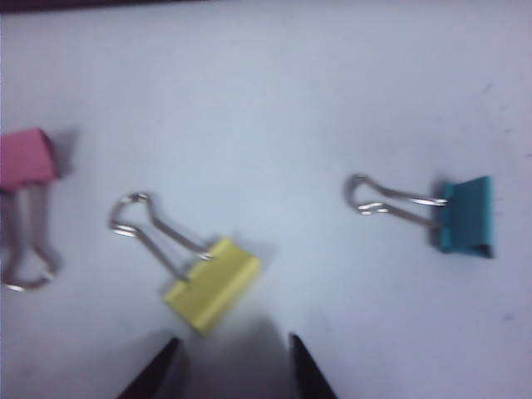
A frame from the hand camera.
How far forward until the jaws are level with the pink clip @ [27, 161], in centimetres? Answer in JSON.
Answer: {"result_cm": 3}
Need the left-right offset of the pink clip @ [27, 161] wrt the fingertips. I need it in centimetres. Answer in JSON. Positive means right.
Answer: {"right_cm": -6}
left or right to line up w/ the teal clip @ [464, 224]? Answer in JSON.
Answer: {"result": "right"}
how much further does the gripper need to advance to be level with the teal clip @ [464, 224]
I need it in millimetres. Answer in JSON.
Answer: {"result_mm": 33}
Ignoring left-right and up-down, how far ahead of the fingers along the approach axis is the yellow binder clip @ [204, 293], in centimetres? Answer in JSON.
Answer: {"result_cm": 1}
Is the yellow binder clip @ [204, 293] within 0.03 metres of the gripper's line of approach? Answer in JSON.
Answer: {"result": true}
